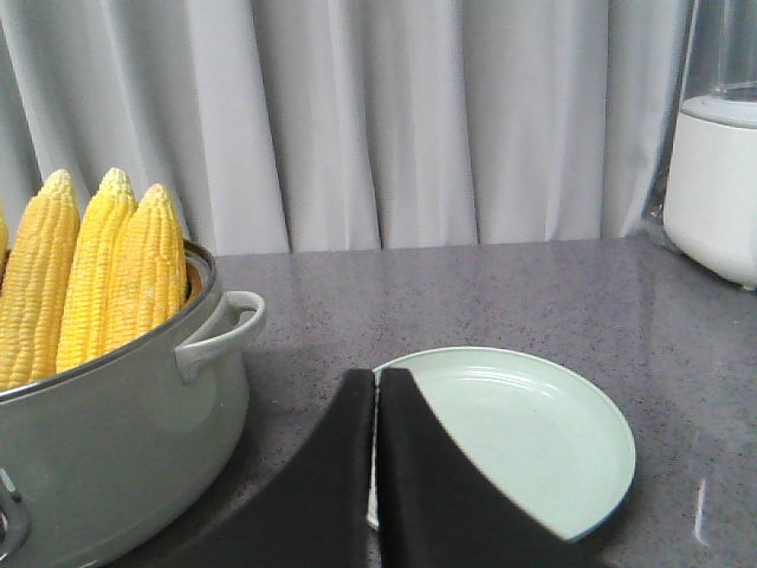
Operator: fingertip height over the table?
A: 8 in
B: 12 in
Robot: A
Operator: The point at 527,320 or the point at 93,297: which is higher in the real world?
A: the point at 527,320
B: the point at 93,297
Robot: B
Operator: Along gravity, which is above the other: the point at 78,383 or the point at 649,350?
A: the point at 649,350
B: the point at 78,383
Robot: B
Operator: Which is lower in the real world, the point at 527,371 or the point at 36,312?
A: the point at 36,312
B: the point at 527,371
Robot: B
